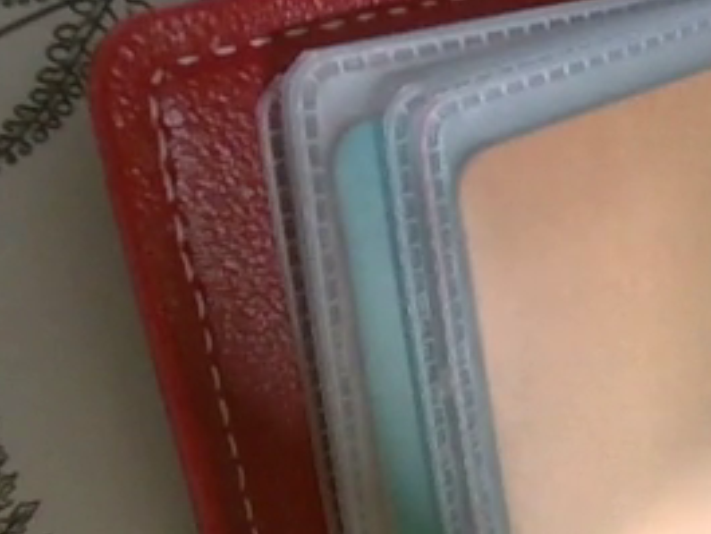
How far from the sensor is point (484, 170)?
0.264ft

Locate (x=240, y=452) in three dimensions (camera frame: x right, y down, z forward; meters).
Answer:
(-0.009, 0.015, 0.085)

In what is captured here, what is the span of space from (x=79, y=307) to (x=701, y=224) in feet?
0.178

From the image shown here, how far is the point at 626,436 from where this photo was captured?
0.098m

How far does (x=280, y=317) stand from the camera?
0.274ft

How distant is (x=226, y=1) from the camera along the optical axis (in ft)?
0.255

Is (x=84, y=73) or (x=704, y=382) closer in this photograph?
(x=84, y=73)

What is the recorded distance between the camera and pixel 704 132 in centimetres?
9.1

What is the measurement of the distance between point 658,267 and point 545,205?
0.052ft

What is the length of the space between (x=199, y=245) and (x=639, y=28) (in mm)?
40

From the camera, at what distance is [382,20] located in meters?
0.083

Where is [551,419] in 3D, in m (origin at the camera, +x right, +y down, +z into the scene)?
(0.018, 0.014, 0.092)

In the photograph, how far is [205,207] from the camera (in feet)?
0.258

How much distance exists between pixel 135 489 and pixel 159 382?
0.041 ft

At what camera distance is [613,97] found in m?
0.085

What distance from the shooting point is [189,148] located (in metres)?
0.077

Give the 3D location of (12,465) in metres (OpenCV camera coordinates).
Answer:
(-0.026, 0.015, 0.085)

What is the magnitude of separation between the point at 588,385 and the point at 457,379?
1.5 centimetres
